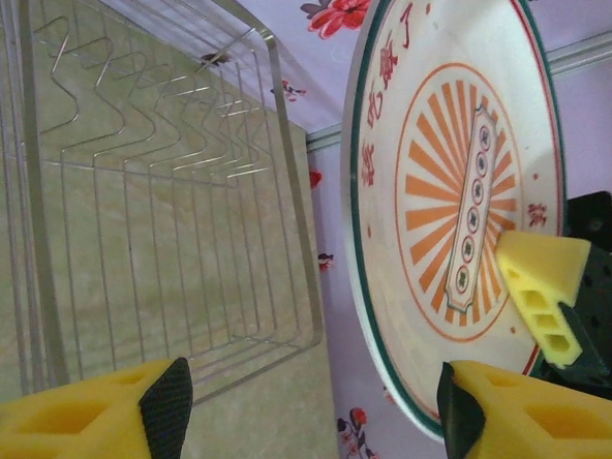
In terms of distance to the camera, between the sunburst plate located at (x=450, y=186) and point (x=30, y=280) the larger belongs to point (x=30, y=280).
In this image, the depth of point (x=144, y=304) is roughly 0.418 m.
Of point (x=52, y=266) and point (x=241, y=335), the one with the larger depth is point (x=241, y=335).
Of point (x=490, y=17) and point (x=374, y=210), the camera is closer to point (x=374, y=210).
